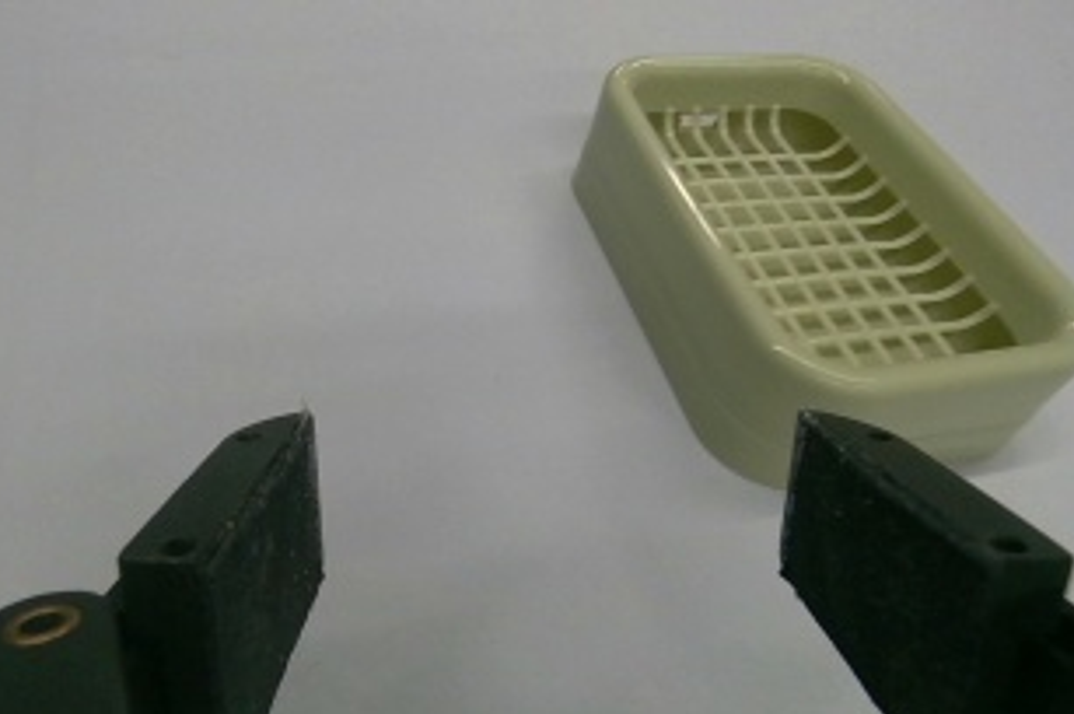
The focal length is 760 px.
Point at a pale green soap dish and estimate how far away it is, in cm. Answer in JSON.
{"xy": [837, 285], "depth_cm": 18.5}
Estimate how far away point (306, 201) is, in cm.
20.5
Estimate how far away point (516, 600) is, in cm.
14.4
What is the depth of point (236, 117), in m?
0.224
